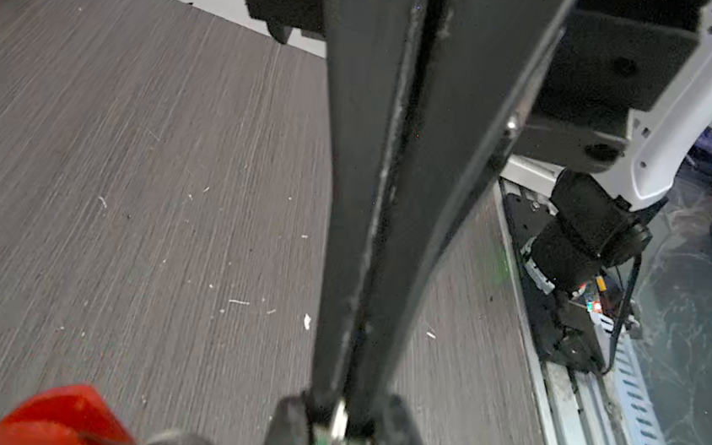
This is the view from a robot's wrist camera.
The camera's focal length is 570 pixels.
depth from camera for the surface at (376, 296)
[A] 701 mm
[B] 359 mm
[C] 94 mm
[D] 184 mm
C

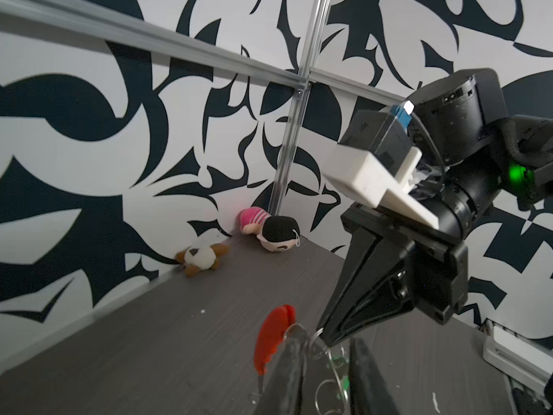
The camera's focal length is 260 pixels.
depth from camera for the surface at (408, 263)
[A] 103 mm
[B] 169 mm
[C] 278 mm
B

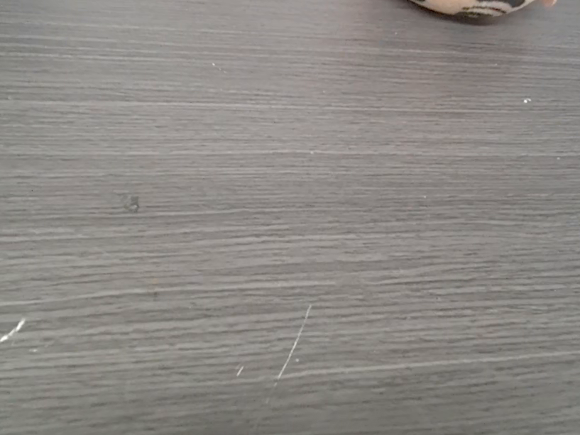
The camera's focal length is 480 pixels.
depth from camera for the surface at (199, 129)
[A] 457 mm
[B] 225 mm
B

